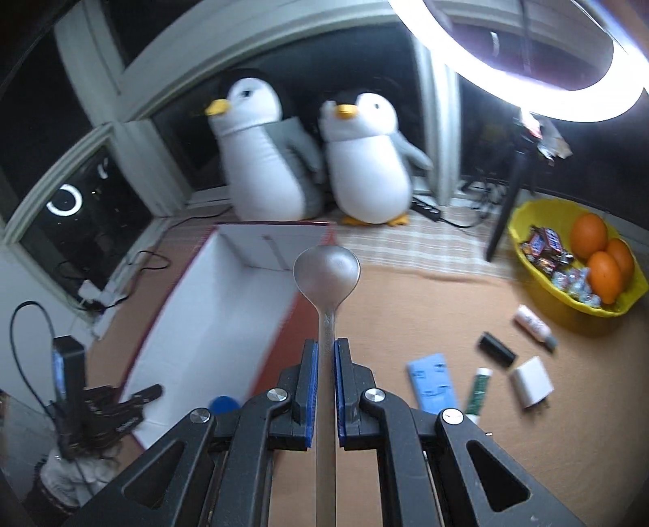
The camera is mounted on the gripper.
### How far is the spot at column 500, row 130 away from the spot at column 493, row 402?
A. 22.6 cm
B. 8.4 cm
C. 13.8 cm
D. 37.0 cm
D. 37.0 cm

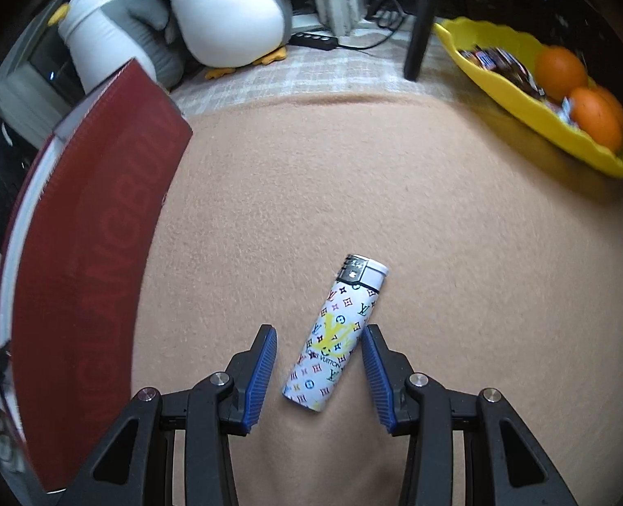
### How far is the spot at column 223, row 227 away from the spot at column 353, row 118?
A. 12.4 cm
B. 29.0 cm
C. 18.9 cm
A. 12.4 cm

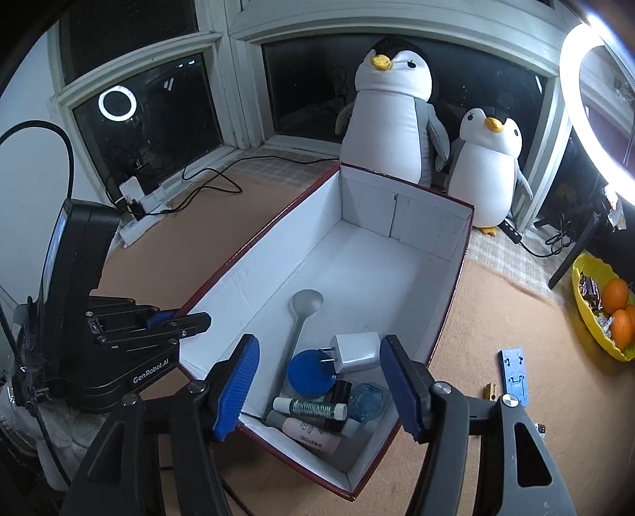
### How far is the spot at column 412, row 132 away from the spot at column 175, row 230?
A. 45.9 cm
B. 29.0 cm
A. 45.9 cm

